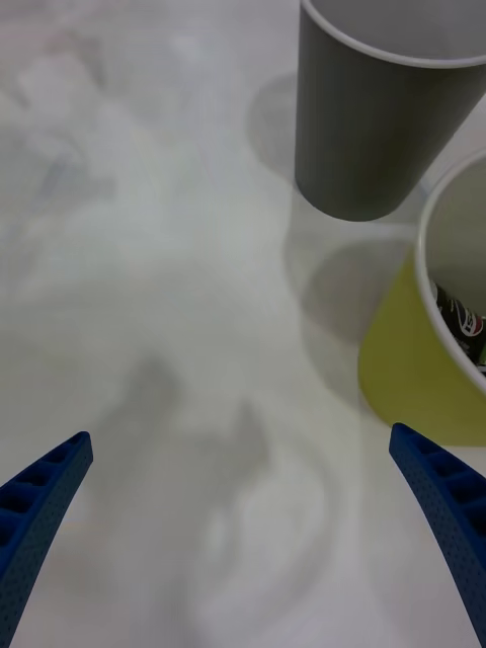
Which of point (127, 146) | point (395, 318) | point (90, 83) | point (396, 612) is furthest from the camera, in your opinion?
point (90, 83)

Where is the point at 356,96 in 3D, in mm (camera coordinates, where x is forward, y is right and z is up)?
(338, 101, 198)

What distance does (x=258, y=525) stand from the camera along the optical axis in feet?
1.249

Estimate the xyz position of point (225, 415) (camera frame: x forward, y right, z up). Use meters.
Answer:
(0.418, -0.014, -0.093)

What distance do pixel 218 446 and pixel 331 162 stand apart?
32.4 cm

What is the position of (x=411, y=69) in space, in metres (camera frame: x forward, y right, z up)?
(0.297, 0.131, 0.195)

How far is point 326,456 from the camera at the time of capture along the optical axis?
1.330 ft

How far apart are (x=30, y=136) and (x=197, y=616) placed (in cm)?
61.5

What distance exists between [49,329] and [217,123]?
36.2cm

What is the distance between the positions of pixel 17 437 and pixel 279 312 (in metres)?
0.310

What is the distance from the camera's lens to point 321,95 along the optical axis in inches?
14.38

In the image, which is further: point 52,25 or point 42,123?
point 52,25

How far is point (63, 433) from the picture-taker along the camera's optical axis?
1.342 ft

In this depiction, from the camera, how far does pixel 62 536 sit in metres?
0.375

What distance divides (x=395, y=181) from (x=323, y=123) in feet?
0.362

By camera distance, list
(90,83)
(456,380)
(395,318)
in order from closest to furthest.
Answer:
1. (456,380)
2. (395,318)
3. (90,83)

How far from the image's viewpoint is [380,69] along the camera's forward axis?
30.4 centimetres

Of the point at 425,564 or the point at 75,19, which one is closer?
the point at 425,564

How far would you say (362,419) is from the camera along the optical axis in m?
0.419

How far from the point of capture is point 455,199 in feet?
0.940

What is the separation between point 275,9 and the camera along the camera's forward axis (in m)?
0.643

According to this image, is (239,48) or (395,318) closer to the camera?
(395,318)

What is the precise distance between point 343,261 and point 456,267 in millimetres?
131
